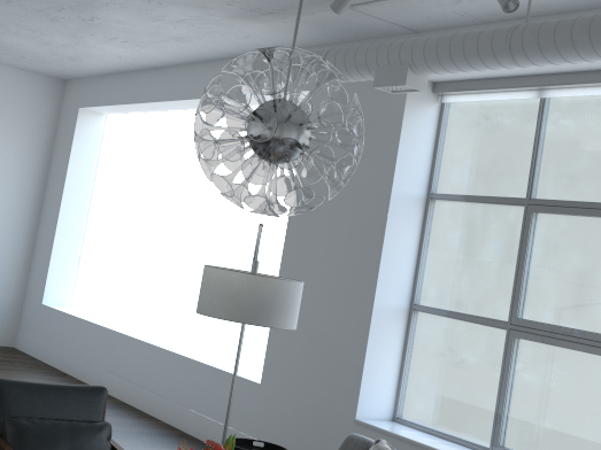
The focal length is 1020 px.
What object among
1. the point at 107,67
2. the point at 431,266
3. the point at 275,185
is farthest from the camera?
the point at 431,266

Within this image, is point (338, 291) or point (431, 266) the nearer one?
point (338, 291)

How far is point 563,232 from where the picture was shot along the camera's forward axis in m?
16.9

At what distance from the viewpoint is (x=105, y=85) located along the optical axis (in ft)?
36.5

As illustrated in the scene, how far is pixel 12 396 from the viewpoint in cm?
527

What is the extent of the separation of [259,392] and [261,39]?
8.96ft

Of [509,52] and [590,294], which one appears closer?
[509,52]

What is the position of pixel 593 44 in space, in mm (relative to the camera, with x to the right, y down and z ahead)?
(1381, -855, 4811)

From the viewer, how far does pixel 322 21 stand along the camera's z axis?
7040mm

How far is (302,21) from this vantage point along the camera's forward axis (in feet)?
23.4

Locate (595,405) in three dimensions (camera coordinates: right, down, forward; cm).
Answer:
(475, 290, 1682)

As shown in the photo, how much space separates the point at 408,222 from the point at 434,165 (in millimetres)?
440

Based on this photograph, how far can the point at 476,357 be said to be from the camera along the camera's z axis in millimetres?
15218

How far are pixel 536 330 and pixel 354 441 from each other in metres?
1.37

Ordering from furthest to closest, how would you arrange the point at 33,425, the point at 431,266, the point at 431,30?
1. the point at 431,266
2. the point at 431,30
3. the point at 33,425

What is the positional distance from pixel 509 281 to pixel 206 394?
8.46 m

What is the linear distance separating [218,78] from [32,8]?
5.40m

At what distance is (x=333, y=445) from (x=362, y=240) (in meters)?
1.40

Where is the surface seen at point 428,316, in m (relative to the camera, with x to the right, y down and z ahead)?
(1.82, 1.30, 14.79)

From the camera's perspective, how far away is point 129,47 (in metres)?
9.24

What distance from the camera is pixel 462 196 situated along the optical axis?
682cm

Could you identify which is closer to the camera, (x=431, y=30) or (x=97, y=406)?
(x=97, y=406)

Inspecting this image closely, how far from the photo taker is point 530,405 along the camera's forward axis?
52.7 ft
